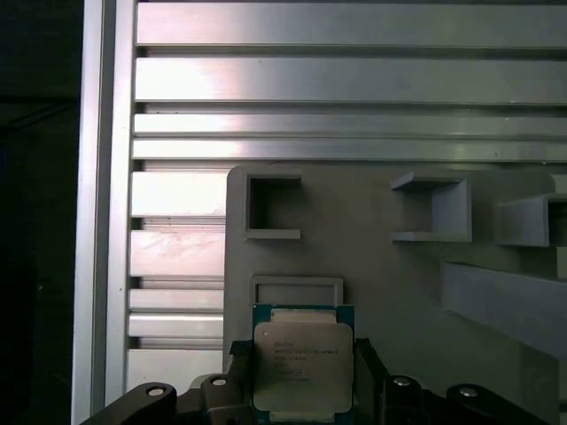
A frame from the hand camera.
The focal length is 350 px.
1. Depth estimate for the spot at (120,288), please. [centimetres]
Roughly 23.6 cm from the viewpoint.
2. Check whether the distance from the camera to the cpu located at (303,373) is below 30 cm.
yes
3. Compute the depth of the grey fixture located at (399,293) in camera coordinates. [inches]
9.0 in.
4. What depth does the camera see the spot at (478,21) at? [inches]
Approximately 9.6 in.
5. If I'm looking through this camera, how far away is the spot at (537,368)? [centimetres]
Maybe 22.6 cm.
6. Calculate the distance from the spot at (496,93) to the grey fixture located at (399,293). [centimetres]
approx 15.4 cm
